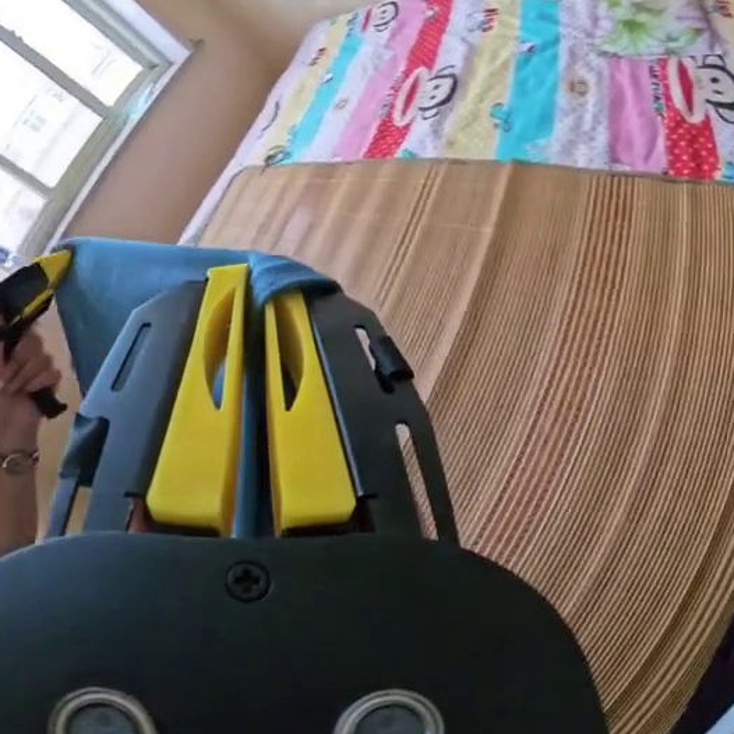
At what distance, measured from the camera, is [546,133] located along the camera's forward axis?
1.936ft

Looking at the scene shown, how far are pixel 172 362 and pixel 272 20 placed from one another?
1.75 meters

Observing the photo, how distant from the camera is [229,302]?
100mm

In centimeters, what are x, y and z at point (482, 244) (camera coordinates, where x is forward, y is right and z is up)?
(59.9, 18.8, 18.2)

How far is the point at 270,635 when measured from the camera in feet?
0.15

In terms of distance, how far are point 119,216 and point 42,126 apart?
1.748 feet

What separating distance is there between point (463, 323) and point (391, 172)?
0.36 m

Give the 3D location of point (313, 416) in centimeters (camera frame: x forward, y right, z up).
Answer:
(8.0, -1.1, -1.0)

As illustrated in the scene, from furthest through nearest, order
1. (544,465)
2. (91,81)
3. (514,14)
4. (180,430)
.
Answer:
(91,81), (514,14), (544,465), (180,430)

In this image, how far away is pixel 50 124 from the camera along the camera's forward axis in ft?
3.16

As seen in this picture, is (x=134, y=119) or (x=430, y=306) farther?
(x=134, y=119)

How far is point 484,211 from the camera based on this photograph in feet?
2.00

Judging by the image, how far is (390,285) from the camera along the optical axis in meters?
0.66

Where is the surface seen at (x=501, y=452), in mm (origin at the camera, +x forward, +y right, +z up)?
(502, 174, -111)

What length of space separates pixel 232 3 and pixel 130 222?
1046 millimetres

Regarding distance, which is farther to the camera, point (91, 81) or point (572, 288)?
point (91, 81)

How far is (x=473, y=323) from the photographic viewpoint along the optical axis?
0.57m

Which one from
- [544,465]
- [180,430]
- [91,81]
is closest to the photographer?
[180,430]

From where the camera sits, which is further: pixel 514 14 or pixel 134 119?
pixel 134 119

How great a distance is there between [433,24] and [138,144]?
1.12 metres

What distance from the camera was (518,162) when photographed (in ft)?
1.96

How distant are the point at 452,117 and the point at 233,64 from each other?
121.1 centimetres

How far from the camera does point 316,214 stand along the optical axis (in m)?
0.80
